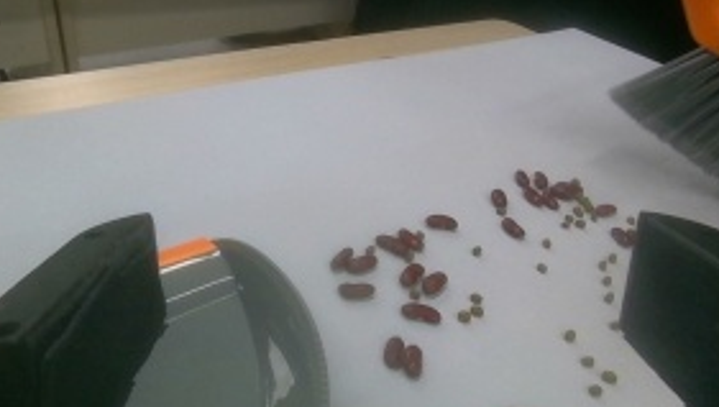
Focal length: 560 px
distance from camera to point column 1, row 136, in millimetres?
309 mm

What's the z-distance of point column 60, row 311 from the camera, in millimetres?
66 mm

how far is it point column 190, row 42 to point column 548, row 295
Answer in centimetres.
146.4 cm

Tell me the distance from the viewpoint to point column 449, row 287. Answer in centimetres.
26.2 cm

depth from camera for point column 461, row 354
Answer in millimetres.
231 mm

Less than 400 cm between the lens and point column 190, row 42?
Yes

